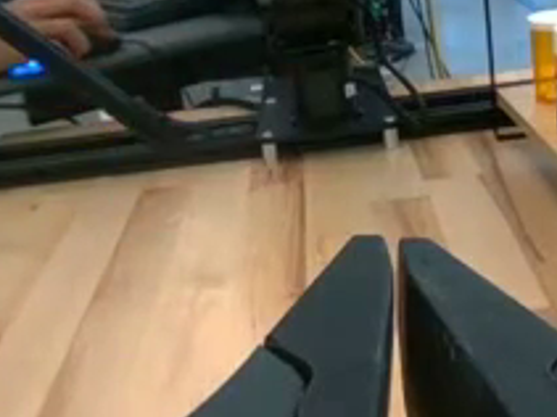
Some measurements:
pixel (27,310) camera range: 0.557 m
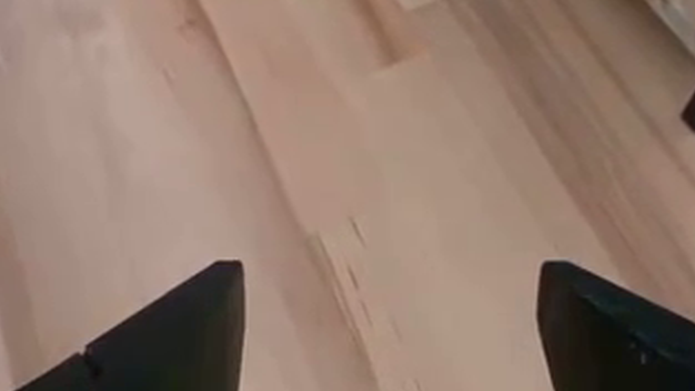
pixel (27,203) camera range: 0.339 m
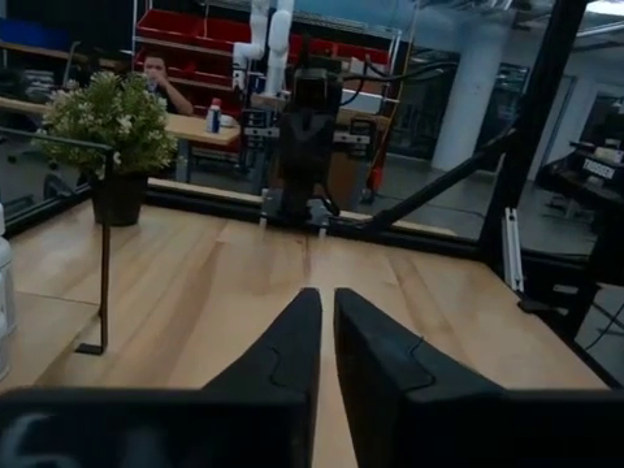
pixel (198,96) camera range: 4.616 m
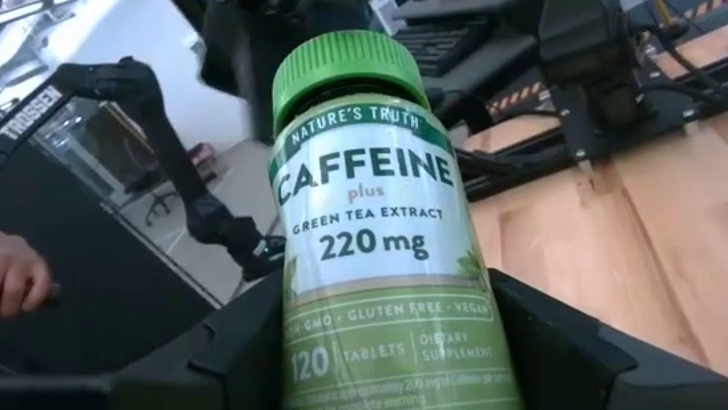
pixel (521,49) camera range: 0.745 m
